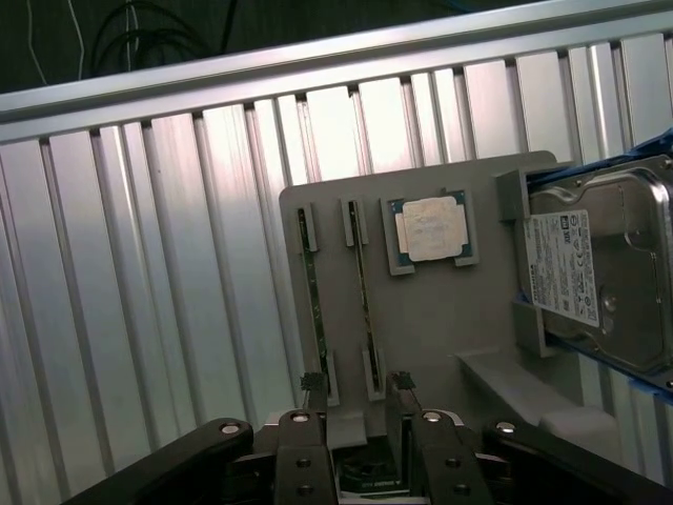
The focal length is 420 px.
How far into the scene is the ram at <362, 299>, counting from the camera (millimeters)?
302 millimeters from the camera.
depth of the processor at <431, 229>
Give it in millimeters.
293 millimeters.
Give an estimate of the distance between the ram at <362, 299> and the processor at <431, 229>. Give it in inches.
Straight line: 2.8 inches.
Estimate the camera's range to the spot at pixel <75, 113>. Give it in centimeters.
That's 31.3 centimeters.
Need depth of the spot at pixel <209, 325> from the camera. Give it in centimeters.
Around 32.0 centimeters.
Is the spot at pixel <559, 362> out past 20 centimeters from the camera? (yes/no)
yes
